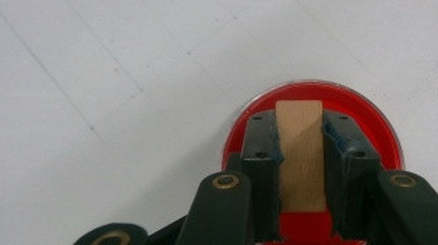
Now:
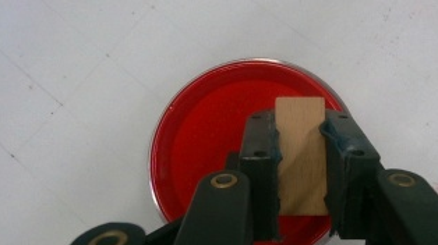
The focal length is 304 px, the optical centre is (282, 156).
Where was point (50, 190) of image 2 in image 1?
[122, 164]
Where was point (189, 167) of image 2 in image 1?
hidden
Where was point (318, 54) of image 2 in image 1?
[375, 85]
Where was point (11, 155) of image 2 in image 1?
[91, 127]
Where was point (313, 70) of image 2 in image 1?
[369, 98]
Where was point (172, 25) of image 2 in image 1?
[250, 37]
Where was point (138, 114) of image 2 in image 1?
[210, 110]
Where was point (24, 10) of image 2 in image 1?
[120, 1]
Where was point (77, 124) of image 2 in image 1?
[153, 110]
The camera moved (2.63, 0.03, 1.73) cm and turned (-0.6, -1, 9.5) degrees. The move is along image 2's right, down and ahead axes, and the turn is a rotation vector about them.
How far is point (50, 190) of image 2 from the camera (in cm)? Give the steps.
Same point in image 1: (122, 164)
Lens distortion: small
Corrected for the turn = (122, 164) rotated by (0.6, 1, -9.5) degrees = (132, 186)
Disparity in x = 132 - 50 = 82 px
Pixels from centre = 132 - 282 = -150 px
Depth = (focal length * move right - pixels from centre * move ahead) / disparity = (304 * 2.63 - (-150) * 1.73) / 82 = (799.52 - (-259.5)) / 82 = 1059.02 / 82 = 12.9 cm
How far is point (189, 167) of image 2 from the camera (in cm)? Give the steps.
Same point in image 1: hidden, so can't triangulate
Depth by eye ≈ 11.3 cm
